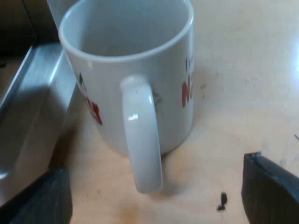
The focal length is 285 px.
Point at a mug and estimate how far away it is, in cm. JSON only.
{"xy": [172, 84], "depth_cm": 17.2}
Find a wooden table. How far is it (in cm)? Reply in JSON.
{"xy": [243, 70], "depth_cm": 27.4}
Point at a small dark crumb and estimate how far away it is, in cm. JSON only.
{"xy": [222, 200], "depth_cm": 19.2}
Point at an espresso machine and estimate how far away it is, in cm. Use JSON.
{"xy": [32, 93], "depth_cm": 20.0}
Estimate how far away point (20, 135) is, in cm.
17.8
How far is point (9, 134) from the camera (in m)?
0.177
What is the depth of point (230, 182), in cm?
20.0
